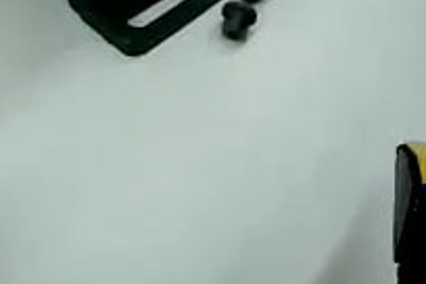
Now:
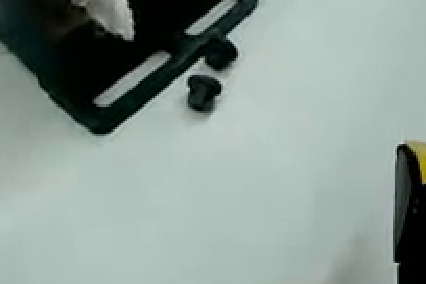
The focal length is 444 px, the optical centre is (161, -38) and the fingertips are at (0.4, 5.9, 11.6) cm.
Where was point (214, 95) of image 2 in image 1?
[248, 24]
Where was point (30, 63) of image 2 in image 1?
out of view
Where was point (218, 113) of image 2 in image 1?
[250, 44]
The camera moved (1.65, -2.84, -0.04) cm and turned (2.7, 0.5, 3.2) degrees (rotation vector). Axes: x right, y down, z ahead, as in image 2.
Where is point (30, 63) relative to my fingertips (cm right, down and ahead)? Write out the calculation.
In image 1: out of view, so can't triangulate
Estimated depth ≈ 21.8 cm
Right of the camera ≈ -6.8 cm
Down from the camera ≈ 5.2 cm
From the fingertips = (right, down, depth) - fingertips = (-6.8, 5.2, 21.8) - (0.4, 5.9, 11.6) = (-7.2, -0.7, 10.2) cm
Would closing now pinch that exact spot? no
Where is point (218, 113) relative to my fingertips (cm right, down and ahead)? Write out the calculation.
In image 1: (250, 44)
Lens distortion: too large to triangulate
Estimated depth ≈ 21.9 cm
Right of the camera ≈ 2.9 cm
Down from the camera ≈ 7.8 cm
From the fingertips = (right, down, depth) - fingertips = (2.9, 7.8, 21.9) - (0.4, 5.9, 11.6) = (2.5, 1.9, 10.3) cm
Would closing now pinch that exact spot? no
